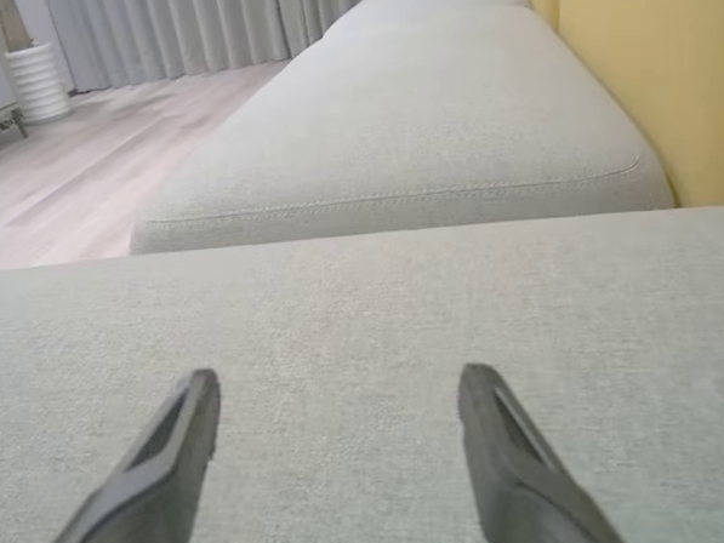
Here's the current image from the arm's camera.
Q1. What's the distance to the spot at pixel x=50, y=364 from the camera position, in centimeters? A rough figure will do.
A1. about 30 centimeters

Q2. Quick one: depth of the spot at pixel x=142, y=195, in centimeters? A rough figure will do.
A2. about 184 centimeters

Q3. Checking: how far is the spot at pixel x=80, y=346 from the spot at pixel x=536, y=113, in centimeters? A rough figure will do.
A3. about 52 centimeters

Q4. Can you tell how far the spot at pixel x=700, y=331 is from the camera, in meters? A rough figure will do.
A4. about 0.25 meters

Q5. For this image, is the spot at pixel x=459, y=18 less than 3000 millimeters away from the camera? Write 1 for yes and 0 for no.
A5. 1

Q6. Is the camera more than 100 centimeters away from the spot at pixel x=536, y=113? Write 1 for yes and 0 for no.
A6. 0

